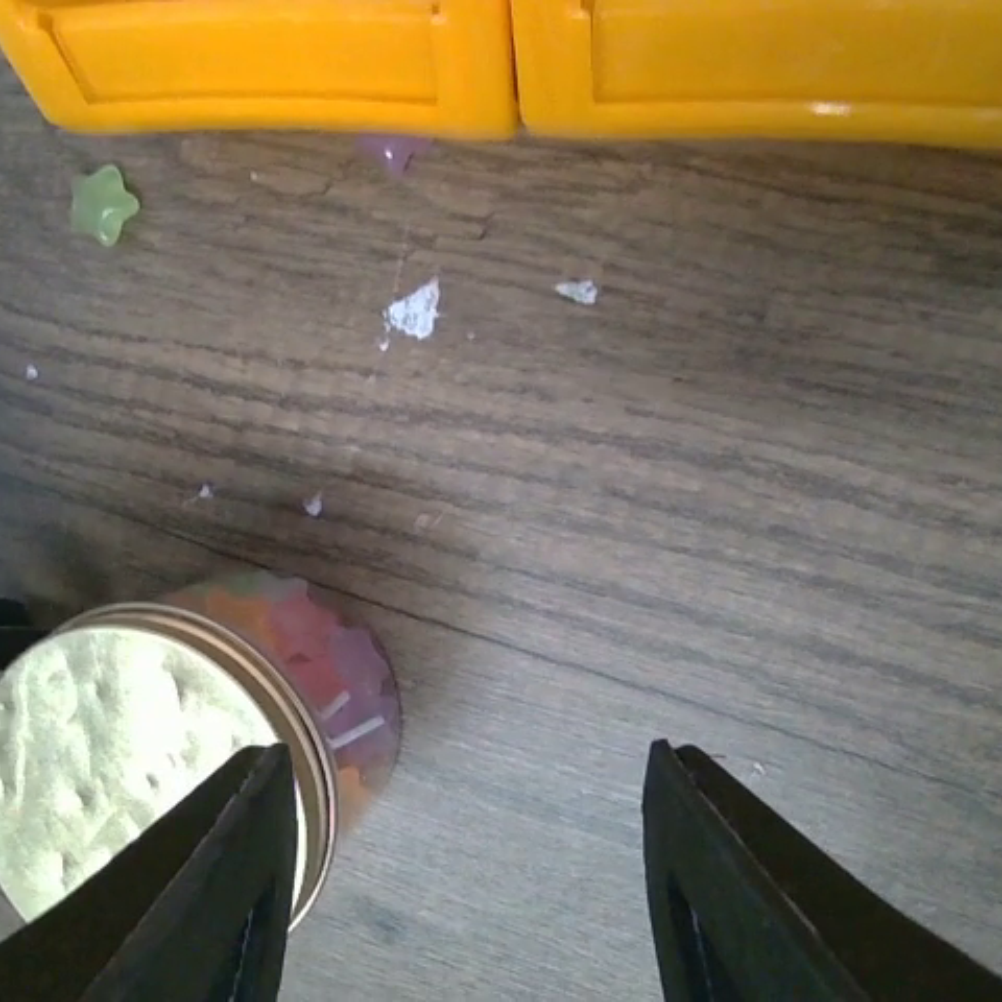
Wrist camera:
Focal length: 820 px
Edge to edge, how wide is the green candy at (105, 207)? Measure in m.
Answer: I'd say 0.019 m.
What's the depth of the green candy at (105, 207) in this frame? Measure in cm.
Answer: About 22.8 cm.
